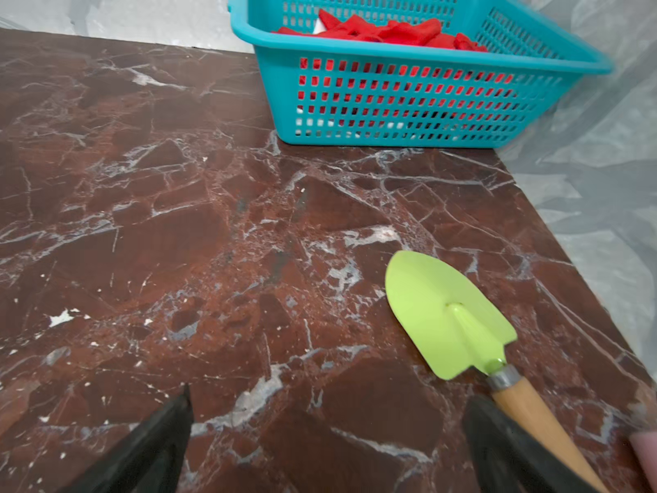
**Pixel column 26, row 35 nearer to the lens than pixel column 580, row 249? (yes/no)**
no

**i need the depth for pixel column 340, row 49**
20.3 centimetres

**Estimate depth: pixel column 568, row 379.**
19.4 centimetres

